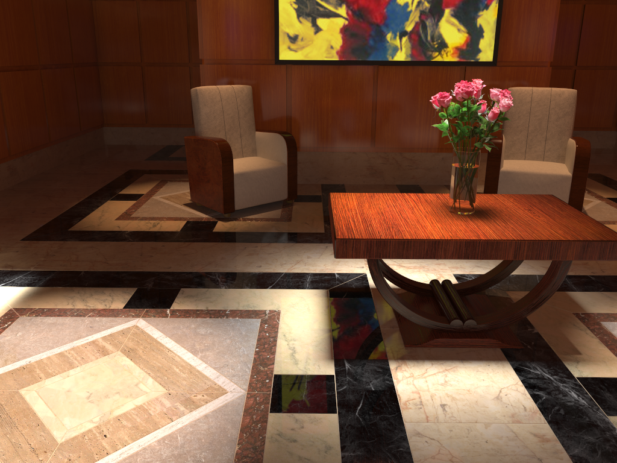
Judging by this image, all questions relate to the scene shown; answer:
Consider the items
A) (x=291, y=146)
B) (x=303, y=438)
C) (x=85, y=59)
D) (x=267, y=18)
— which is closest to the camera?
(x=303, y=438)

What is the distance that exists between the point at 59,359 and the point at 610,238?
230 centimetres

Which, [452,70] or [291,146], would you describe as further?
[452,70]

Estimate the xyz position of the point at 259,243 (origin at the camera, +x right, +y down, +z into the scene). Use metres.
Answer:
(-0.33, 0.23, 3.58)

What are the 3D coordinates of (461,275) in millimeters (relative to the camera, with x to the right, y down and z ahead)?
(891, 378, 3101)

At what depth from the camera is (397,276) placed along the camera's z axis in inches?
106

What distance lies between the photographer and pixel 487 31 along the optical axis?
4.73m

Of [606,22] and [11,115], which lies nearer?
[11,115]

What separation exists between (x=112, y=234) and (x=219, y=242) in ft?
2.58

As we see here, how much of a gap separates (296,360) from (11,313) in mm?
1461

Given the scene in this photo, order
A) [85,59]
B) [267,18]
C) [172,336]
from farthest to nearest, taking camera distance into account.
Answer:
[85,59] → [267,18] → [172,336]

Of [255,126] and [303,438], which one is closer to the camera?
[303,438]

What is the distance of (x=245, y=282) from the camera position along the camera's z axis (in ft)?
9.78

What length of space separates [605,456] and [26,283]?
2.83 m

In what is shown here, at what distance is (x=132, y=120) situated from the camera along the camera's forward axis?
720 cm

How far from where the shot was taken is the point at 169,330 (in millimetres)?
2461

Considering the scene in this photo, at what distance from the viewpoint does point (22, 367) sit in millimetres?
2166

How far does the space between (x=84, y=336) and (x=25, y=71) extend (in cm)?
384

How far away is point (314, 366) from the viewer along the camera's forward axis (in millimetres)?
2187

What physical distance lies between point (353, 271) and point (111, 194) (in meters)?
2.67

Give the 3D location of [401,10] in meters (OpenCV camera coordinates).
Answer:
(0.82, -1.75, 4.68)

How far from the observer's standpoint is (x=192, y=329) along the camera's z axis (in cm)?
247

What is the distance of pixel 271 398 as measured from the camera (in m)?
1.98
